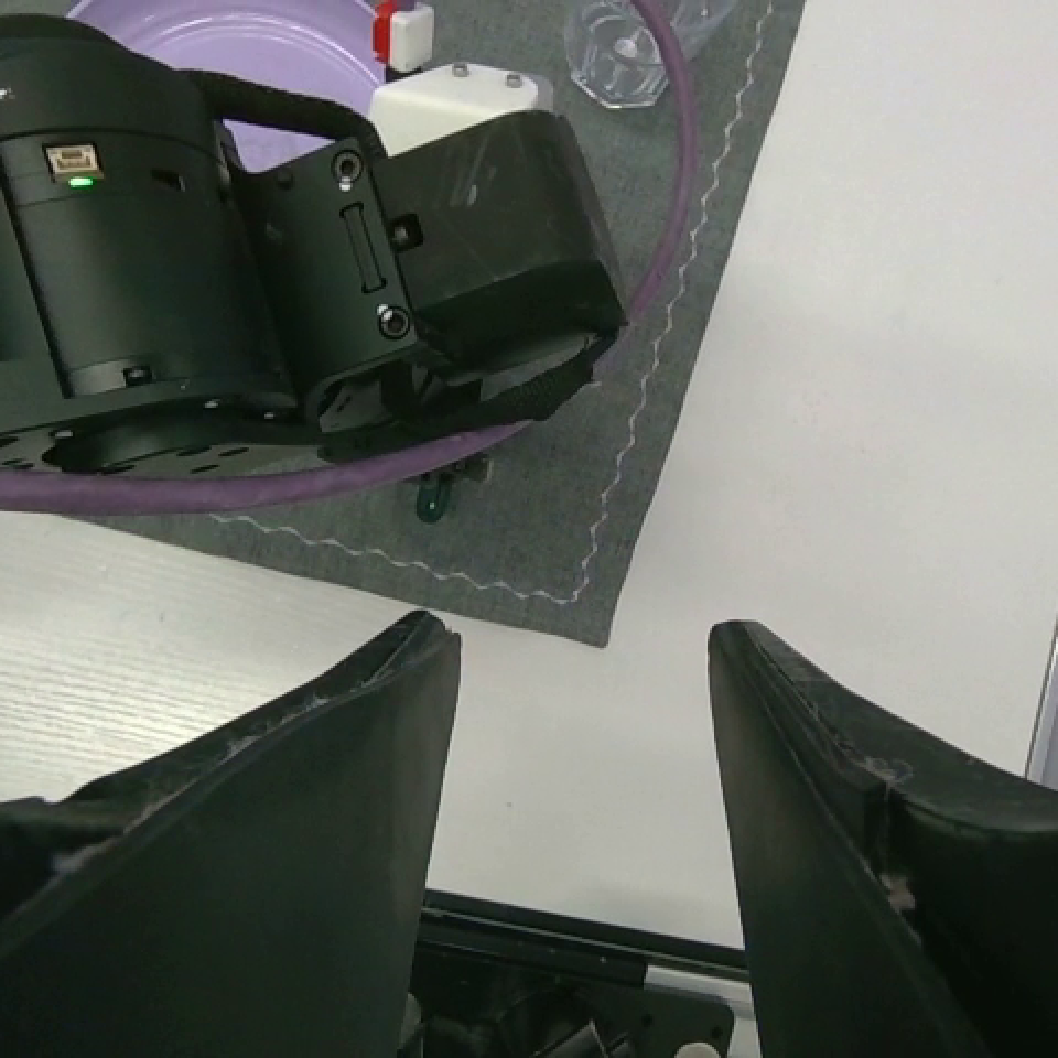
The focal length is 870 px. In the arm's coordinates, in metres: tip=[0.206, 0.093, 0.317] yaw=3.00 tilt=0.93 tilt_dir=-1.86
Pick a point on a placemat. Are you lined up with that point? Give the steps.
Placemat: at (534, 545)
Where the gripper would land if lowered straight down: (471, 584)
Error right in the image ≈ 0.033 m
Error up in the image ≈ 0.020 m
Image right, in the arm's axes = (cos(yaw), sin(yaw)) = (cos(3.00), sin(3.00)) = (-0.990, 0.141)
Image up, in the arm's axes = (-sin(yaw), cos(yaw)) = (-0.141, -0.990)
Move = error right × image right + error up × image up = 0.033 × (-0.990, 0.141) + 0.020 × (-0.141, -0.990) = (-0.035, -0.015) m
New position = tip + move = (0.206, 0.093) + (-0.035, -0.015) = (0.171, 0.078) m
Length of the move = √((-0.035)² + (-0.015)²) = 0.038 m
Lined up (within 0.02 m)? 0.038 ≥ 0.02, so no
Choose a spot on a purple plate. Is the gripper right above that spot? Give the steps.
Purple plate: at (298, 45)
Where the gripper would land if lowered straight down: (471, 584)
Error right in the image ≈ -0.093 m
Error up in the image ≈ 0.277 m
Image right, in the arm's axes = (cos(yaw), sin(yaw)) = (cos(3.00), sin(3.00)) = (-0.990, 0.141)
Image up, in the arm's axes = (-sin(yaw), cos(yaw)) = (-0.141, -0.990)
Move = error right × image right + error up × image up = -0.093 × (-0.990, 0.141) + 0.277 × (-0.141, -0.990) = (0.053, -0.287) m
New position = tip + move = (0.206, 0.093) + (0.053, -0.287) = (0.259, -0.194) m
Length of the move = √(0.053² + (-0.287)²) = 0.292 m
Lined up (within 0.02 m)? 0.292 ≥ 0.02, so no
